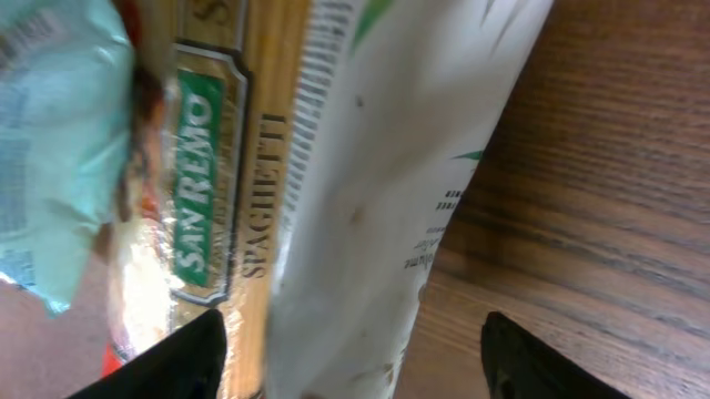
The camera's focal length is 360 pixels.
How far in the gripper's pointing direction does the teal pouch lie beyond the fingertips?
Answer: 0.021 metres.
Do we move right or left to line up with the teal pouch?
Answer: Left.
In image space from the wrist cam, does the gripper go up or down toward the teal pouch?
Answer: Up.
